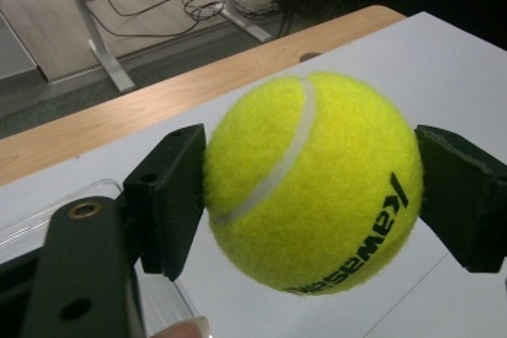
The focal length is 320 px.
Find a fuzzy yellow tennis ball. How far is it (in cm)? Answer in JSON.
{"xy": [311, 180], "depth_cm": 7.7}
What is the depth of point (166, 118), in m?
0.396
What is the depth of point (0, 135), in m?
1.236
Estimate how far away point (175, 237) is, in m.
0.081
